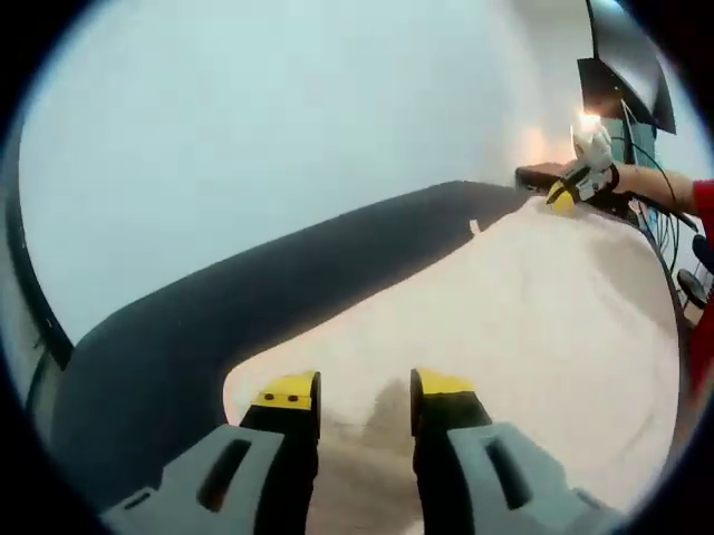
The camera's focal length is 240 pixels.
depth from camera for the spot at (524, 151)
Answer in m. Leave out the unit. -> 1.147
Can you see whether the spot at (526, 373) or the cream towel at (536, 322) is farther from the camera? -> cream towel at (536, 322)
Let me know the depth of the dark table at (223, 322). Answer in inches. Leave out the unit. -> 8.7
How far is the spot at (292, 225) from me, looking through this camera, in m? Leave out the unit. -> 0.468
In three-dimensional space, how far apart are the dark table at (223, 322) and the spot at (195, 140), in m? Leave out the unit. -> 0.315
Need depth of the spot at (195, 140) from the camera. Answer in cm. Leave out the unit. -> 28.6
